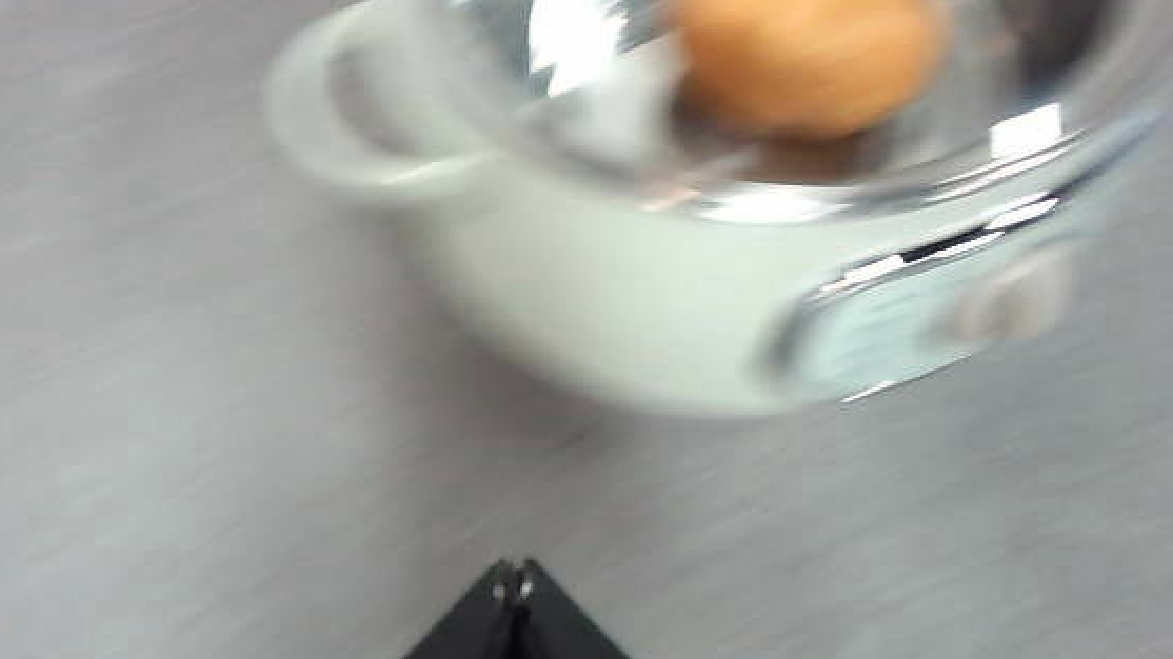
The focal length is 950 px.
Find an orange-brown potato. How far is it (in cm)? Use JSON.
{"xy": [816, 30], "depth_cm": 30.7}
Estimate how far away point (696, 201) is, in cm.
23.6
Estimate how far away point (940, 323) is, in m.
0.27
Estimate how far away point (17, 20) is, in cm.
48.4
